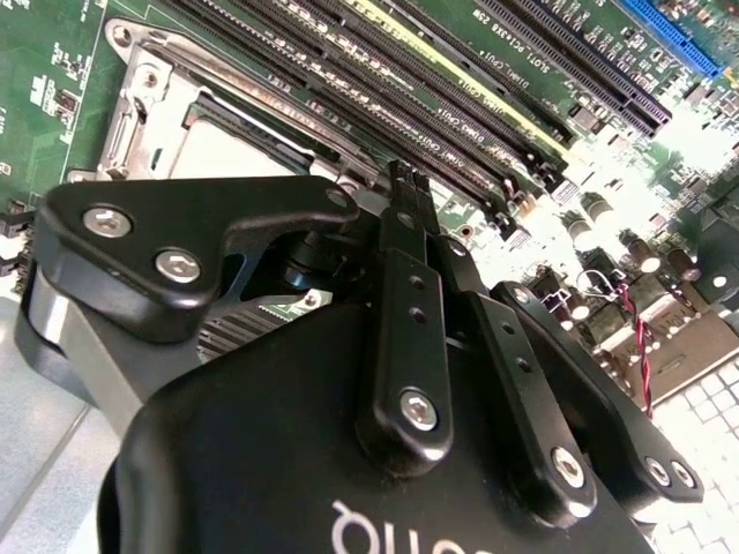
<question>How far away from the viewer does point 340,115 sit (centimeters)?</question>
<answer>14.7 cm.</answer>
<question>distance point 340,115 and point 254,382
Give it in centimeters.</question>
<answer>It's about 10.4 cm.</answer>
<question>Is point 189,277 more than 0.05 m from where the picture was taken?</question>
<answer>yes</answer>
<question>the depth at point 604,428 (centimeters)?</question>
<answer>Maybe 9.6 cm.</answer>
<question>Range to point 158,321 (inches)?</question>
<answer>Maybe 2.8 in.</answer>
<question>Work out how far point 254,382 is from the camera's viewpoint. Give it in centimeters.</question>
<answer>Approximately 6.8 cm.</answer>
